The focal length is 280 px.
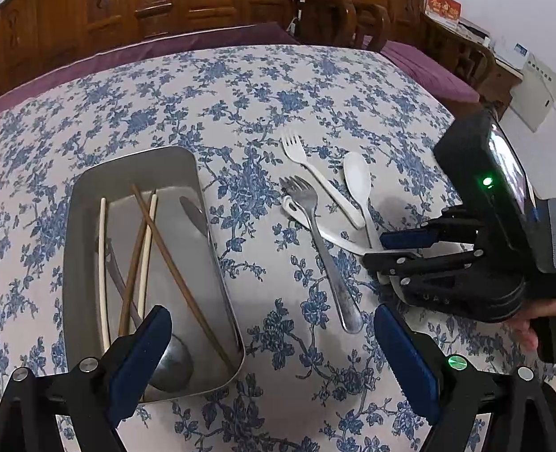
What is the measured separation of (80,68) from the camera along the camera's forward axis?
0.713 meters

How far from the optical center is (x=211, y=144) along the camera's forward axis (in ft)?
1.059

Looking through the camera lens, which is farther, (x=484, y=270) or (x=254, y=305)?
(x=254, y=305)

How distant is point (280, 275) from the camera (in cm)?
23.5

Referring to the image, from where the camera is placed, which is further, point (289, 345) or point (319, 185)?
point (319, 185)

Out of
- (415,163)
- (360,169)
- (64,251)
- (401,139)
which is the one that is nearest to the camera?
(64,251)

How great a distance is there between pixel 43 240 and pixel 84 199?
3.31 inches

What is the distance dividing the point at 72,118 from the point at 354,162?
0.462m

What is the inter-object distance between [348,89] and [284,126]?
0.194m

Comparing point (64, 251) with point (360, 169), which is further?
point (360, 169)

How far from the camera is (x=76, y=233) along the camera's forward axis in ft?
0.628

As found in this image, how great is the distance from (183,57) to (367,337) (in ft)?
1.983

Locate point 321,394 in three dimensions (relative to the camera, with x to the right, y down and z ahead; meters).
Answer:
(0.034, 0.129, 0.181)

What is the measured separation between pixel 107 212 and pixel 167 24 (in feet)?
3.525

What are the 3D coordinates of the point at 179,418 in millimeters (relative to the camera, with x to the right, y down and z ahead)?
(-73, 143, 158)

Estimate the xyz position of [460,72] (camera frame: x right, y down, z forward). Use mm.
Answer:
(911, -768, 985)

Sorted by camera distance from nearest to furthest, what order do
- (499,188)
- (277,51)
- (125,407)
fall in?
(125,407) < (499,188) < (277,51)

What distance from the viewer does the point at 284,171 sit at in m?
0.308

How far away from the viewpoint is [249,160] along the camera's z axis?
311 millimetres

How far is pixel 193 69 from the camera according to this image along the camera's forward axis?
0.449 meters

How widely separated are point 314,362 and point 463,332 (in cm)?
16.0

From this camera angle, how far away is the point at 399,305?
0.228m

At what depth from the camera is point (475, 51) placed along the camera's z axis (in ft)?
2.798
